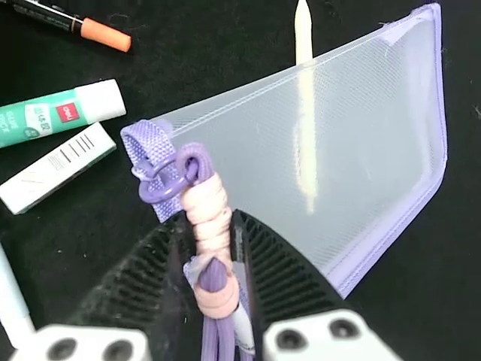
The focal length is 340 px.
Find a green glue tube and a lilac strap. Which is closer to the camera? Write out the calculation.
Green glue tube: at (40, 116), depth ≈ 17.1 cm
Lilac strap: at (147, 143), depth ≈ 12.6 cm
Compare the depths: 12.6 < 17.1
Closer: lilac strap
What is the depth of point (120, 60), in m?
0.204
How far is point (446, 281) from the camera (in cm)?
25.3
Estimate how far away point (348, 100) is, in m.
0.243
